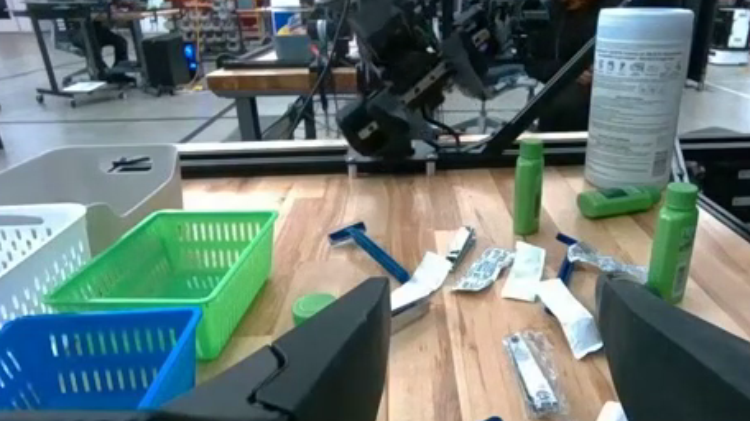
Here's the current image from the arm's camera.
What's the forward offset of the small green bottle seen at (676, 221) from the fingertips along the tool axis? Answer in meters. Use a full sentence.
The forward offset of the small green bottle seen at (676, 221) from the gripper's fingertips along the tool axis is 0.280 meters.
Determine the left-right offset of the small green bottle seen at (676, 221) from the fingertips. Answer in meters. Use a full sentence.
The arm's lateral step to align the jaws with the small green bottle seen at (676, 221) is 0.157 meters to the right.
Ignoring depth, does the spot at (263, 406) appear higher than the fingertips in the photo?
No.
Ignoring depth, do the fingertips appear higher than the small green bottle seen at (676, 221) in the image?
No.
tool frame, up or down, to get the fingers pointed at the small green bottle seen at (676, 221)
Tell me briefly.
You'd move down.
